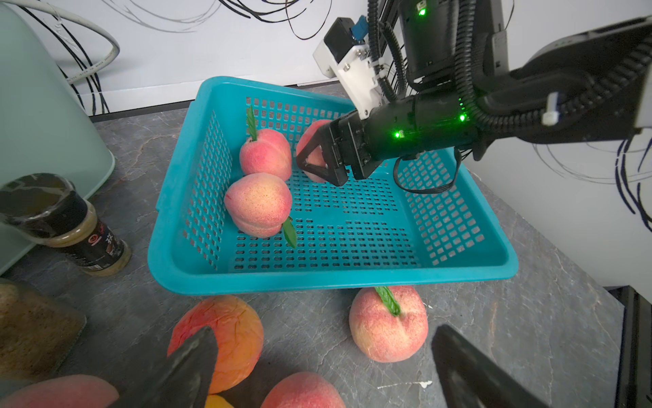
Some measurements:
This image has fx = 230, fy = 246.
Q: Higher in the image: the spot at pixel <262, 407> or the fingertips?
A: the fingertips
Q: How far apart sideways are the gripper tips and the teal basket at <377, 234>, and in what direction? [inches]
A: right: 3.2 inches
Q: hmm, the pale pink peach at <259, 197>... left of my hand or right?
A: left
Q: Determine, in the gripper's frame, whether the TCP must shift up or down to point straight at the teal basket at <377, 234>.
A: down
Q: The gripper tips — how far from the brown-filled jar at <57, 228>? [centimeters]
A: 21.2 centimeters
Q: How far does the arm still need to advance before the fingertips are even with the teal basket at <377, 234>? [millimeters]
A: 234 millimeters
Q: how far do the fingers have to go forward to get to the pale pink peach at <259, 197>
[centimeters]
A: 16.2 centimeters
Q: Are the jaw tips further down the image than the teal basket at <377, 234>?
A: yes
